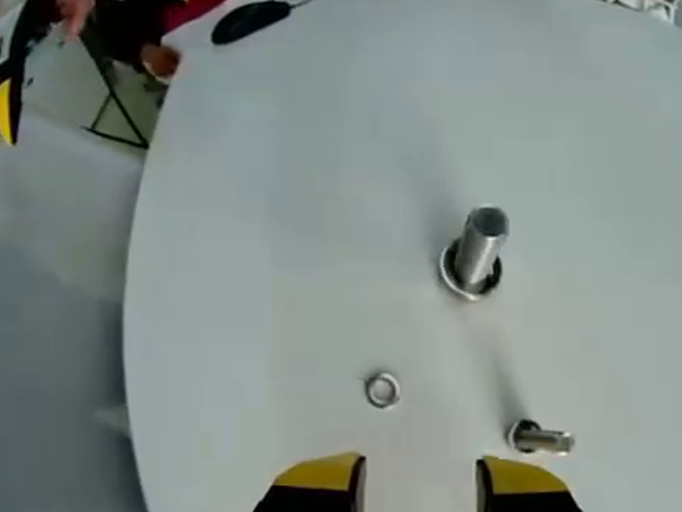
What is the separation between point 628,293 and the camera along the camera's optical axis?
174mm

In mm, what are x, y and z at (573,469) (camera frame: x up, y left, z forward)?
(-117, -126, 136)

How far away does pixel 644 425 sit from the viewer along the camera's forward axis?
13.5cm

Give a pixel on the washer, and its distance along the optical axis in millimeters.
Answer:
(383, 390), 178 millimeters

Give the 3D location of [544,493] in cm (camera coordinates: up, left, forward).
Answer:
(-5.8, -4.9, 6.1)

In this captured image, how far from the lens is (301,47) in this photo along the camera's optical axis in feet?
1.134

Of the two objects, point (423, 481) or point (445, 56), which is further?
point (445, 56)

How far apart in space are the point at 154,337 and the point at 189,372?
0.136ft

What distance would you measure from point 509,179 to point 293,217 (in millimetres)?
153

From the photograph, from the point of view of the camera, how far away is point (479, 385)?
0.169 m

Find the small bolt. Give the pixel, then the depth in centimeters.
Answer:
(539,438), 12.3 centimeters

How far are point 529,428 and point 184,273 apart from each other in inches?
9.49

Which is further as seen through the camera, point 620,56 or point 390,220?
point 620,56

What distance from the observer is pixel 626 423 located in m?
0.139

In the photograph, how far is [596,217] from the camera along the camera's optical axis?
20.2cm

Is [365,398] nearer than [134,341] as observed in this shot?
Yes

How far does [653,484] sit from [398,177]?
0.273m

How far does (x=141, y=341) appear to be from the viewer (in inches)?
8.65

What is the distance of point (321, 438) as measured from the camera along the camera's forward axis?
0.565 feet
